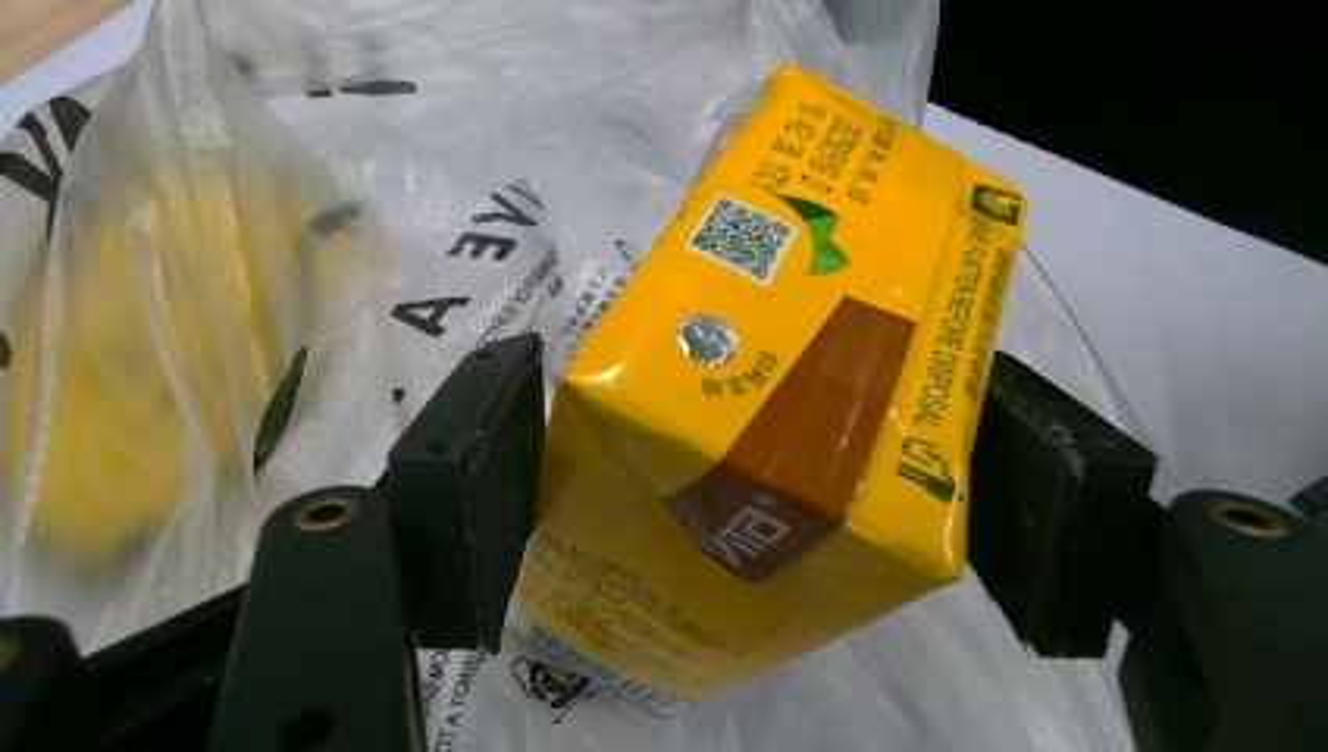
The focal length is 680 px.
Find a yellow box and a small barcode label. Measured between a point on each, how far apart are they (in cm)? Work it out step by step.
Yellow box: at (762, 424), depth ≈ 6.4 cm
Small barcode label: at (743, 239), depth ≈ 7.5 cm
Gap in the image plane ≈ 2.0 cm
Depth gap = 7.5 − 6.4 = 1.1 cm
Distance = √(gap in the image plane² + depth gap²) = √(2.0² + 1.1²) = 2.3 cm
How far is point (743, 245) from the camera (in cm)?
7.4
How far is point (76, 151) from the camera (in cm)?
12.7
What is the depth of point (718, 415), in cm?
6.4
